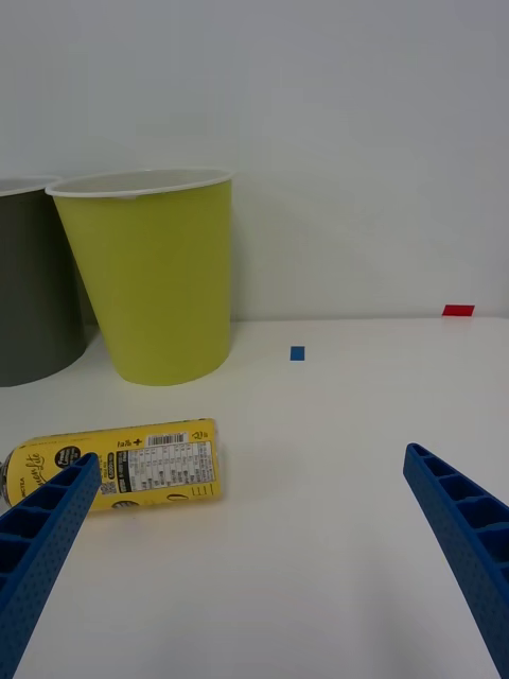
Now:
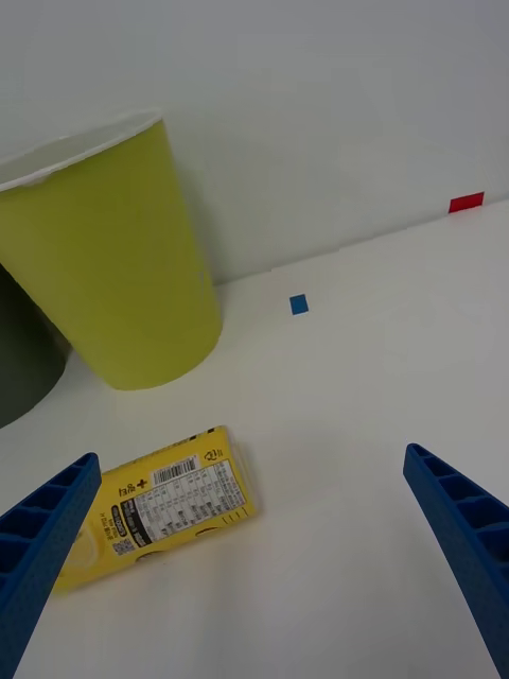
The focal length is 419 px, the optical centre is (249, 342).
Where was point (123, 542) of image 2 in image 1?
[109, 484]
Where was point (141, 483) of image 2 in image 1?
[137, 441]
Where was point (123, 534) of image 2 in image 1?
[111, 477]
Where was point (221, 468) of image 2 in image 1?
[203, 446]
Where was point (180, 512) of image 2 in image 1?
[161, 472]
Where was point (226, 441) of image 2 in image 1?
[212, 428]
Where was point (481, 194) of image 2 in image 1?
[472, 307]
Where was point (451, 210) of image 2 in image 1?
[445, 313]
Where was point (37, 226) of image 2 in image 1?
[115, 229]
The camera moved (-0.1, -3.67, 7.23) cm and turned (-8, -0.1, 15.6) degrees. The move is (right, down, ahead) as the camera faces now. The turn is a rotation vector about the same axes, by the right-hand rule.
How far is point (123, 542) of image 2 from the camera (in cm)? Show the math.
Same point in image 1: (109, 484)
Lens distortion: small
Corrected for the turn = (109, 484) rotated by (8, 0.1, -15.6) degrees = (149, 452)
Parallax in y = 452 - 542 = -90 px
Pixels from centre = 452 - 342 = 110 px
Depth = (focal length · move down - pixels from centre · move ahead) / parallax = (419 · (-3.67) - 110 · 7.23) / (-90) = (-1537.73 - 795.3) / (-90) = -2333.03 / (-90) = 25.9 cm
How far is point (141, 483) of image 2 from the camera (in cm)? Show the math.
Same point in image 1: (137, 441)
Lens distortion: small
Corrected for the turn = (137, 441) rotated by (8, 0.1, -15.6) degrees = (163, 407)
Parallax in y = 407 - 483 = -76 px
Pixels from centre = 407 - 342 = 65 px
Depth = (focal length · move down - pixels from centre · move ahead) / parallax = (419 · (-3.67) - 65 · 7.23) / (-76) = (-1537.73 - 469.95) / (-76) = -2007.68 / (-76) = 26.4 cm
